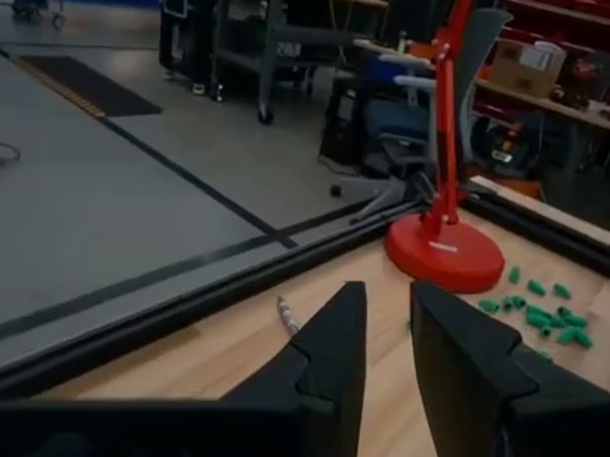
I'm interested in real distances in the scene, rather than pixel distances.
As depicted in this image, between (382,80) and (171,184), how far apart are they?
1404 millimetres

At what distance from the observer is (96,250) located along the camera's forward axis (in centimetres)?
200.2

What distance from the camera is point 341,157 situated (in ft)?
10.862

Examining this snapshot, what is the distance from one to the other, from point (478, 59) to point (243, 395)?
95.28 inches

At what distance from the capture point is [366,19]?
441.9cm

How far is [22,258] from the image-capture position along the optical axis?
6.152ft

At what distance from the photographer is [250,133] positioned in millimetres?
3588

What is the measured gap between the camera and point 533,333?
48.7cm

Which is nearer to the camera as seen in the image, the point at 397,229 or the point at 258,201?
the point at 397,229

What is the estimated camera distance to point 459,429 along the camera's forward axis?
7.1 cm

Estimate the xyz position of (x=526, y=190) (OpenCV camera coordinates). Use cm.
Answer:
(113.2, -19.7, 235.1)

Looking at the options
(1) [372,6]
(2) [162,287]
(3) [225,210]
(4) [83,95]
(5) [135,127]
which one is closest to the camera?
(2) [162,287]

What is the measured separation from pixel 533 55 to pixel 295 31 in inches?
74.59

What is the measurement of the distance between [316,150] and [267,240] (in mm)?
1396

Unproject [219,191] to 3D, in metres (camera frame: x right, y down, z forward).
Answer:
(-0.455, -0.201, 2.655)

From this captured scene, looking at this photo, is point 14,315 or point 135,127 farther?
point 135,127

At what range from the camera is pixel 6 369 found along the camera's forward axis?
1.088 feet

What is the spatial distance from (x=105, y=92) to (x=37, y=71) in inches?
25.78

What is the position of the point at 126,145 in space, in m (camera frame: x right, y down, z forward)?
(-1.065, -0.500, 2.986)

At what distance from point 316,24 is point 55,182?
265.2 centimetres

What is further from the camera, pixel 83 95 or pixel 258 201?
pixel 83 95

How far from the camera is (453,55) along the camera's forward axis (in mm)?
597

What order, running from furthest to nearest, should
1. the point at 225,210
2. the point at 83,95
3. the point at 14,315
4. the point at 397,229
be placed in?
the point at 83,95 > the point at 225,210 > the point at 14,315 > the point at 397,229
